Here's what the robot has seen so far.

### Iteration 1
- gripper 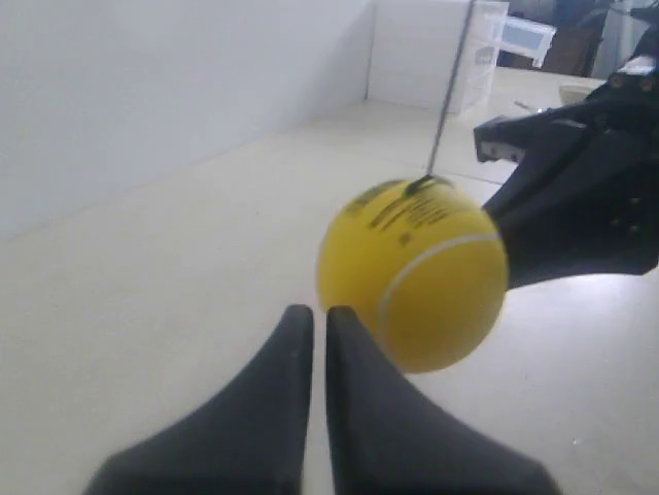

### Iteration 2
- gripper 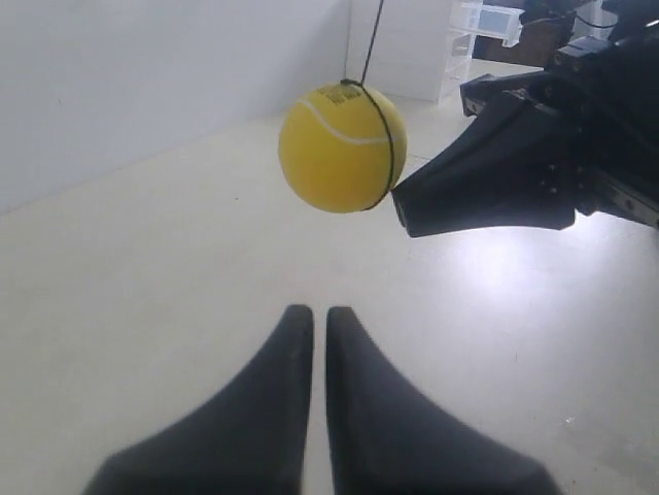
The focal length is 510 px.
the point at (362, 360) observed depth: 3.5 inches
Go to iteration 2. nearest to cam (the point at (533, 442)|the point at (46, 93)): The point at (533, 442)
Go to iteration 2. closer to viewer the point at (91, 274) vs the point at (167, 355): The point at (167, 355)
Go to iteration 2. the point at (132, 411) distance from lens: 12.2 inches
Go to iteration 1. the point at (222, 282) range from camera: 18.8 inches
